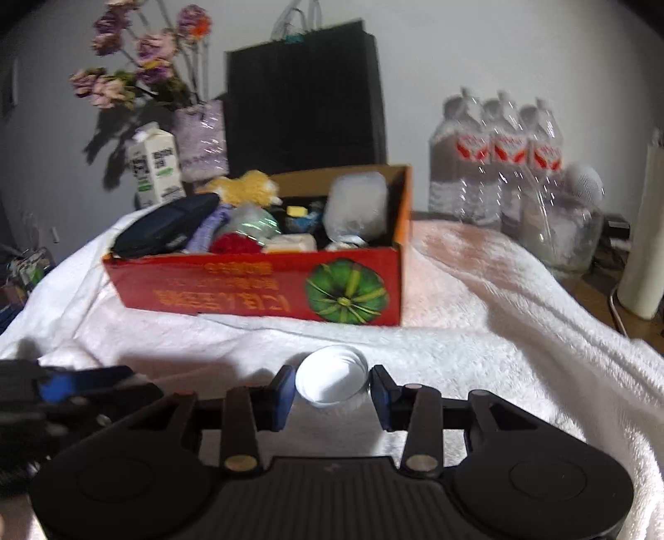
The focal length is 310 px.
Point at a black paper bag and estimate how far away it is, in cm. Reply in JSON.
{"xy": [302, 96], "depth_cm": 38.4}
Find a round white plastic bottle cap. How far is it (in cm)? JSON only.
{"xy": [332, 378], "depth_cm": 13.9}
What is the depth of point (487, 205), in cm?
47.0
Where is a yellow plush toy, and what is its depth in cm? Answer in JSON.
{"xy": [245, 187], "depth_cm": 35.8}
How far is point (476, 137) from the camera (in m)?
0.388
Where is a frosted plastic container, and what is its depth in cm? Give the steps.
Pixel: (356, 204)
Edge pixels: (323, 213), (387, 207)
Size in the image = sqrt((387 - 323)**2 + (213 - 207)**2) = 64 px
Real size ~ 6.8 cm
Distance = focal length * real size / size in the image = 310 * 6.8 / 64 = 32.9 cm
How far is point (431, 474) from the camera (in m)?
0.053
